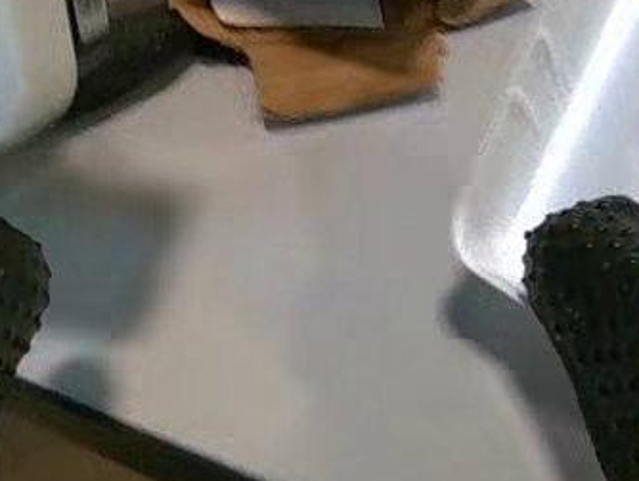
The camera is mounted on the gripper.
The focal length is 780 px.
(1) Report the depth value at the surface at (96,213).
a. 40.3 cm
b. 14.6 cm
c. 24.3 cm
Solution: b
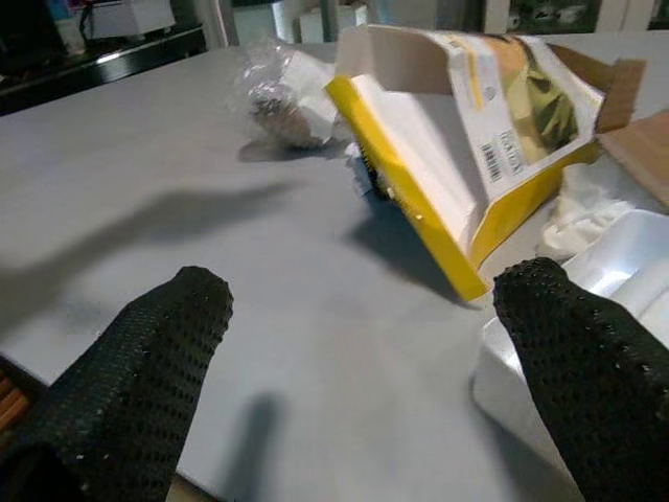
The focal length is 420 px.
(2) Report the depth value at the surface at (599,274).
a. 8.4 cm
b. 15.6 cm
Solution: b
